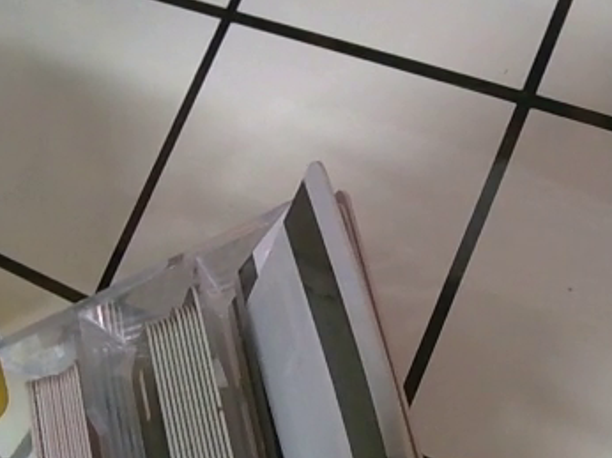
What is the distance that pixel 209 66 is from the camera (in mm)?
227

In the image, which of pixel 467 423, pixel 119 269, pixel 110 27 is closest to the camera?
pixel 467 423

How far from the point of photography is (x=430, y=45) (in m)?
0.200

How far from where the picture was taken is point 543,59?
18.7 cm

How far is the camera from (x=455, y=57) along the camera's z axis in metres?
0.196

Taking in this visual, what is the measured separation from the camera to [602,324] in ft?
0.543

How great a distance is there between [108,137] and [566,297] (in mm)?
151

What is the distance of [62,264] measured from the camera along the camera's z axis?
22.8cm

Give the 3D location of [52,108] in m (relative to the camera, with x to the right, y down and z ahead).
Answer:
(-0.084, -0.040, 0.245)

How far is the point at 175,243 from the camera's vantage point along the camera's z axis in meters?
0.215

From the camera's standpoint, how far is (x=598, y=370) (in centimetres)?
16.3

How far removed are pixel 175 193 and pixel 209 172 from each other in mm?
12

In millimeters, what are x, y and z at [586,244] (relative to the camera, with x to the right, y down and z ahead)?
(71, 4, 171)

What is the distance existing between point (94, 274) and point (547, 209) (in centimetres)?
13.7

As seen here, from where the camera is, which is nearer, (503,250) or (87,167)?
(503,250)

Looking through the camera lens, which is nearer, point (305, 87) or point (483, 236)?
point (483, 236)

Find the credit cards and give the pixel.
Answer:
[329,326]

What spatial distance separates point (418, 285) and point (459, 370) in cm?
2.5
